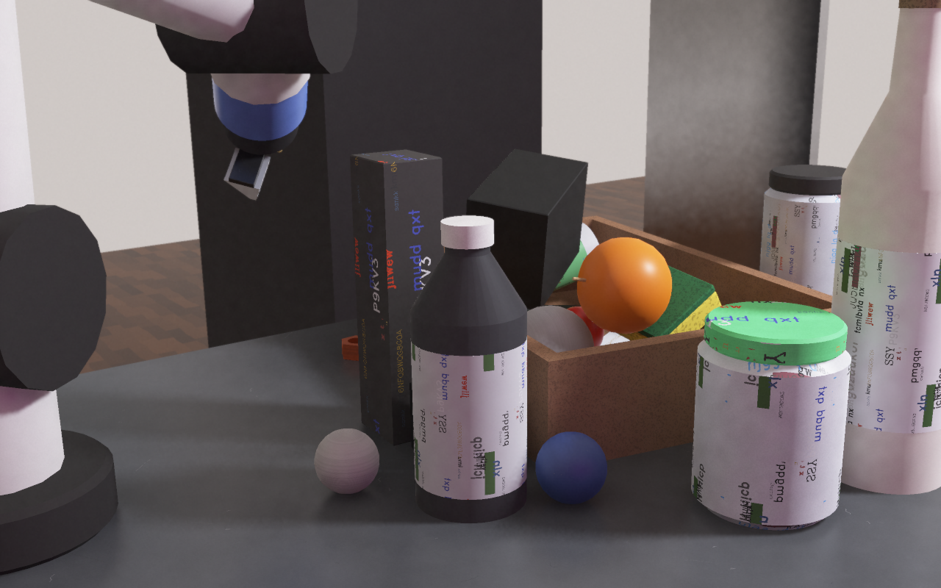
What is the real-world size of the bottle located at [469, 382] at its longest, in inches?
7.0 inches
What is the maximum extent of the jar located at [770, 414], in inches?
5.2 inches
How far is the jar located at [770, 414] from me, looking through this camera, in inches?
22.8 inches
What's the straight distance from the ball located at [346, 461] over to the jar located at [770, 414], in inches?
9.7 inches
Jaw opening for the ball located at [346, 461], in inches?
1.5 inches
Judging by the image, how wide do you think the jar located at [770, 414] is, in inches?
3.3 inches
